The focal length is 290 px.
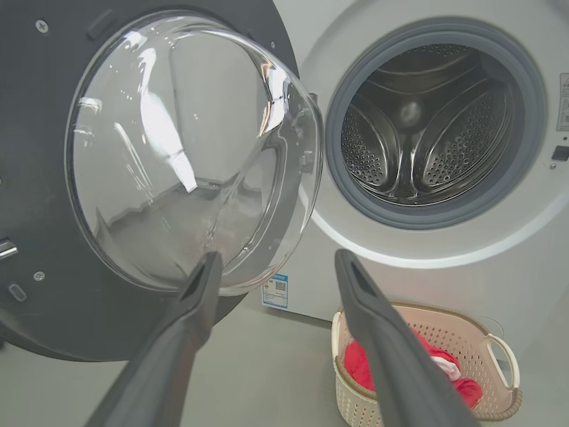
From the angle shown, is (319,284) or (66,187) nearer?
(66,187)

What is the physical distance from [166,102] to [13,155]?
9.7cm

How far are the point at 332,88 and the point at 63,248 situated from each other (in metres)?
0.353

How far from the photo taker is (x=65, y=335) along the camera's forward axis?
23.0 cm

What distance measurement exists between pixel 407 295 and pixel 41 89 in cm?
60.0

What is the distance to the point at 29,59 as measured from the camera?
154 mm

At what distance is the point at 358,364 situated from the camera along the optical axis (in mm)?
481

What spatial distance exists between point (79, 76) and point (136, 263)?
0.135 meters

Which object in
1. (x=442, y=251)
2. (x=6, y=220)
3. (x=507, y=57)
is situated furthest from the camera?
(x=442, y=251)

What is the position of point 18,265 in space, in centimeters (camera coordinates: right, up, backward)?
(-18.2, -3.6, -18.8)

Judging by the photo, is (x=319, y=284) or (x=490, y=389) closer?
(x=490, y=389)

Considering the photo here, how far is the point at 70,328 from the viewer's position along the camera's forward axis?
229 millimetres

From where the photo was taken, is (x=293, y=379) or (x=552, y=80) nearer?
(x=552, y=80)

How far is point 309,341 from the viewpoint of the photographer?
24.66 inches

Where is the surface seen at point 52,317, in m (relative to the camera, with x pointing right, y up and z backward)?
(-0.180, -0.081, -0.217)

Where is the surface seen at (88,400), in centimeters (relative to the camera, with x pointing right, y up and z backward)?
(-33.1, -31.7, -47.5)

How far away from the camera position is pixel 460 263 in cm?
50.7

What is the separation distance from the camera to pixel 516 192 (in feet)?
1.455

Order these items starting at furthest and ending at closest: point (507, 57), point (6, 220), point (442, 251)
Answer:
1. point (442, 251)
2. point (507, 57)
3. point (6, 220)

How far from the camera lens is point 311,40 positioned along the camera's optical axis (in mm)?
363

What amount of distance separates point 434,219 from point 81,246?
49.8 centimetres

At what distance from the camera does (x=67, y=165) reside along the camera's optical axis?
0.187 m

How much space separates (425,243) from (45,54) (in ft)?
1.800
